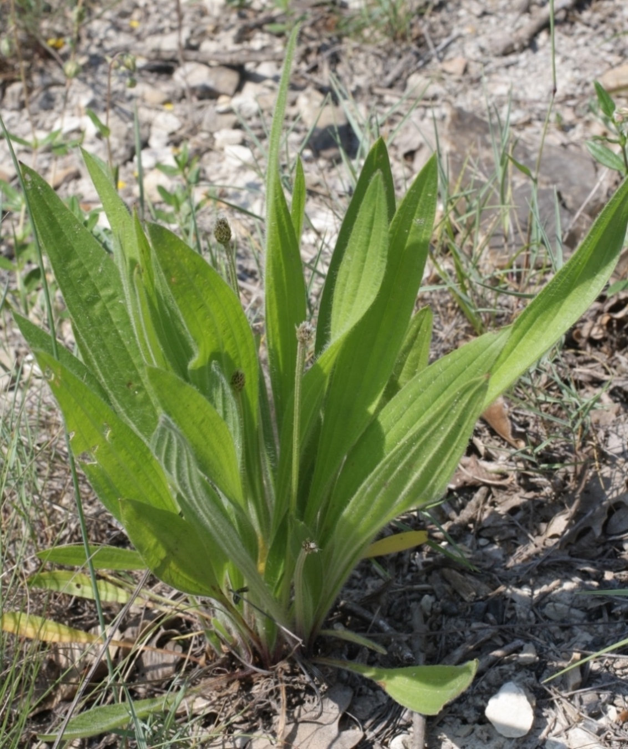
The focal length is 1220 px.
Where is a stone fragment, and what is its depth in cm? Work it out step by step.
Pixel: (207, 79)
Endpoints: (173, 76), (239, 83)
Apparent size = sqrt((239 - 173)^2 + (83 - 76)^2) = 66 px
Physical size ≈ 5.6 cm
Distance from the camera = focal length * physical size / apparent size = 1220 * 5.6 / 66 = 103.5 cm
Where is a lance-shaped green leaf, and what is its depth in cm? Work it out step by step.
Pixel: (374, 336)
Endpoints: (308, 522), (434, 156)
Apparent size = sqrt((434 - 308)^2 + (522 - 156)^2) = 387 px
Physical size ≈ 17.2 cm
Distance from the camera = focal length * physical size / apparent size = 1220 * 17.2 / 387 = 54.2 cm
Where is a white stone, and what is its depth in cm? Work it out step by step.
Pixel: (510, 712)
Endpoints: (505, 684), (516, 738)
Apparent size = sqrt((516 - 505)^2 + (738 - 684)^2) = 55 px
Physical size ≈ 2.5 cm
Distance from the camera = focal length * physical size / apparent size = 1220 * 2.5 / 55 = 55.5 cm
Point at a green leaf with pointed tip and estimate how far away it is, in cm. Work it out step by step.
Pixel: (282, 261)
Endpoints: (279, 432), (294, 28)
Apparent size = sqrt((294 - 279)^2 + (432 - 28)^2) = 404 px
Physical size ≈ 17.9 cm
Distance from the camera = focal length * physical size / apparent size = 1220 * 17.9 / 404 = 54.1 cm
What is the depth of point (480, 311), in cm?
71.2
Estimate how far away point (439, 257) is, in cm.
79.3
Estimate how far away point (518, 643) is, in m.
0.58
